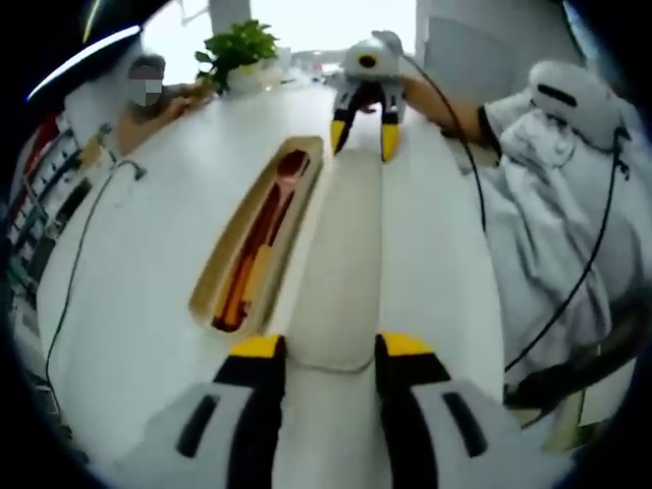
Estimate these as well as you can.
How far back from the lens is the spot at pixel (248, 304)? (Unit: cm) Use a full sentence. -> The estimated depth of the spot at pixel (248, 304) from the camera is 13.6 centimetres.
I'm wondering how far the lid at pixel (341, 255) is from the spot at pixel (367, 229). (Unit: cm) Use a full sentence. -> Measured in 3D, the distance from the spot at pixel (367, 229) to the lid at pixel (341, 255) is 3.3 centimetres.
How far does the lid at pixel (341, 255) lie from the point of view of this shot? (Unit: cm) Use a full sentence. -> In this image, the depth of the lid at pixel (341, 255) is roughly 16.2 centimetres.
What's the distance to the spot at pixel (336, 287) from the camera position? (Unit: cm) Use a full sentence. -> The range from the camera to the spot at pixel (336, 287) is 14.3 centimetres.
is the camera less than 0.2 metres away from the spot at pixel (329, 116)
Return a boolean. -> false
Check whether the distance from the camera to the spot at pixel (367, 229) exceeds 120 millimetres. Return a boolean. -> true
